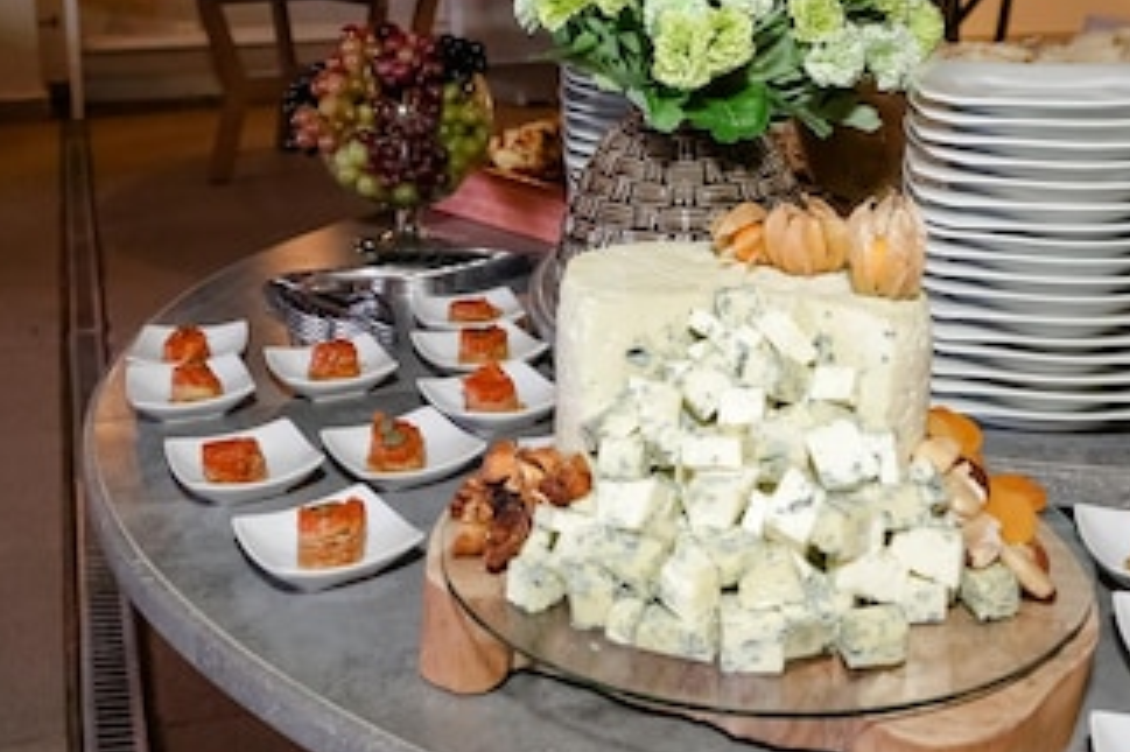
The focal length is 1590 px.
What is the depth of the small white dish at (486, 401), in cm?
168.0
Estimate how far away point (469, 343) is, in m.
1.846
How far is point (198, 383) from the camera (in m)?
1.707
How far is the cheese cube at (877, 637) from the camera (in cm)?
102.0
